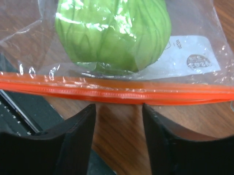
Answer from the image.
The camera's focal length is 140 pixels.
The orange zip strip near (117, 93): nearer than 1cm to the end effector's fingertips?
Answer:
No
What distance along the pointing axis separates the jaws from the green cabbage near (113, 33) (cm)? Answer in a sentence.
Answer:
The approach depth from the fingertips to the green cabbage near (113, 33) is about 0.8cm.
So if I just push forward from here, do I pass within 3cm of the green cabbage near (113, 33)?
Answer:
No
